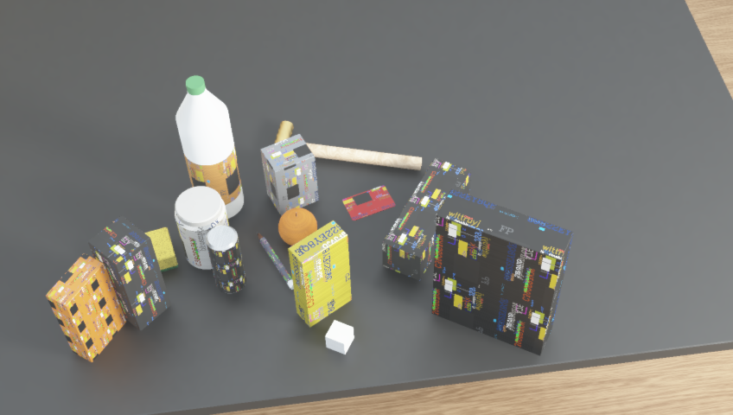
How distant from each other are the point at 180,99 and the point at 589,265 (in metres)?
0.874

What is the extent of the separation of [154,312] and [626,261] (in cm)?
82.3

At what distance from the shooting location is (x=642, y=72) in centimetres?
210.7

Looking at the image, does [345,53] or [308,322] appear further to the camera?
[345,53]

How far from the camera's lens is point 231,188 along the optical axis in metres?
1.845

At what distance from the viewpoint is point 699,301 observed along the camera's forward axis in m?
1.764

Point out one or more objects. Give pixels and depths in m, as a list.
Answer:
- box (86,307): 1.634 m
- cube (339,337): 1.695 m

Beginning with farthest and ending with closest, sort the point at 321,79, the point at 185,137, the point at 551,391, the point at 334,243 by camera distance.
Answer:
the point at 551,391, the point at 321,79, the point at 185,137, the point at 334,243

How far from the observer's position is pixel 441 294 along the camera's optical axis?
1.702 m

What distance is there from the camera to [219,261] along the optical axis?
1.716 meters

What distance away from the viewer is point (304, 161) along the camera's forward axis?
1.817 m

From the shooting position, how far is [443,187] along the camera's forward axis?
1.842 meters

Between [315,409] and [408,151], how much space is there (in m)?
0.900

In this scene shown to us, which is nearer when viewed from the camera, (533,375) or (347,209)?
(347,209)

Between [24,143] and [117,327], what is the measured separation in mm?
497

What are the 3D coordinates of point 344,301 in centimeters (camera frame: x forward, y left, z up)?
(176.7, 3.8, -16.0)

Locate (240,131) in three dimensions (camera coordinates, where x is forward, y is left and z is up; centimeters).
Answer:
(203.0, 24.7, 14.8)

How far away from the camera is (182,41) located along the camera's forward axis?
2.195 m
